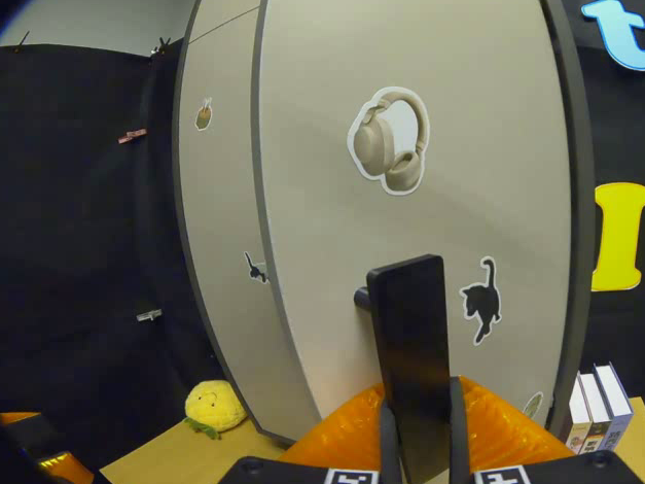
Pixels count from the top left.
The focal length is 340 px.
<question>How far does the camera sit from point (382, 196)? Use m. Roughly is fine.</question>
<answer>about 0.13 m</answer>
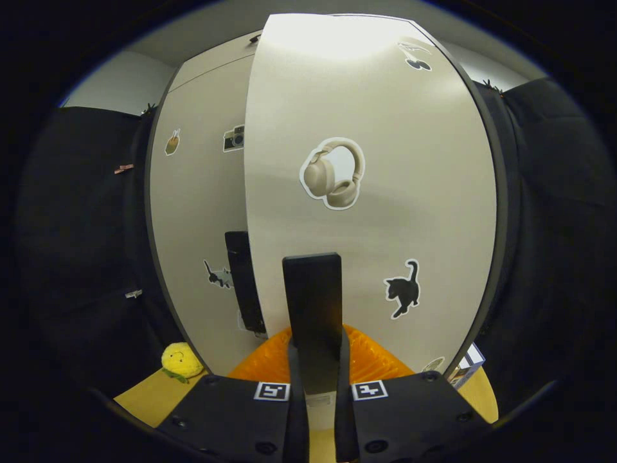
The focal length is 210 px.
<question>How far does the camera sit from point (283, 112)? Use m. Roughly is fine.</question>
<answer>about 0.11 m</answer>
